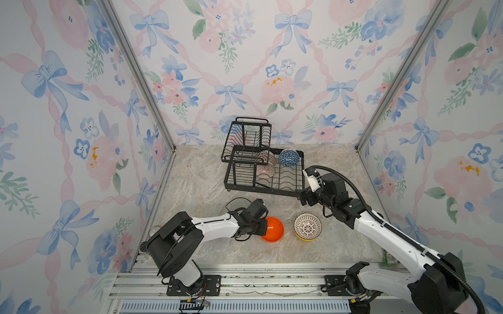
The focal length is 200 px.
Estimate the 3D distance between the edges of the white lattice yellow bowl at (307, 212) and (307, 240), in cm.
11.8
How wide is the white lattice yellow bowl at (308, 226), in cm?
12.4
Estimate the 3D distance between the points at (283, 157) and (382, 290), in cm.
73.1
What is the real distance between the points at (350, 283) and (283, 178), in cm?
54.8
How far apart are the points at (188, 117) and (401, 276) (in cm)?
111.9
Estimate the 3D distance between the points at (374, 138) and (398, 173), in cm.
27.5
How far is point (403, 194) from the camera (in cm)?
90.5
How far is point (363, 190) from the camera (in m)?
1.036
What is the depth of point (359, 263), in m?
0.699
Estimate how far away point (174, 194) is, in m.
1.009
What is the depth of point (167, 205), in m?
0.974
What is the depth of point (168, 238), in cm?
47.5
